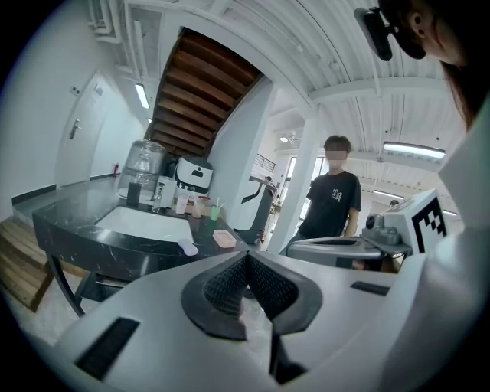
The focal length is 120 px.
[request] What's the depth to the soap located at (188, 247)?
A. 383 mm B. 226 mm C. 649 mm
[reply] A
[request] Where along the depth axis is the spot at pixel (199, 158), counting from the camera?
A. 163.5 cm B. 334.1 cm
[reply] A
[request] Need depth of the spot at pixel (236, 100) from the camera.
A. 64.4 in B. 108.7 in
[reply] A
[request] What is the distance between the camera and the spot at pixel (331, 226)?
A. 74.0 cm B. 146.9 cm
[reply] A
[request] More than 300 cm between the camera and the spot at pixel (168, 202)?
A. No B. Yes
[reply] A
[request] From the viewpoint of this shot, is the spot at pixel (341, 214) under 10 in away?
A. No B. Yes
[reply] A
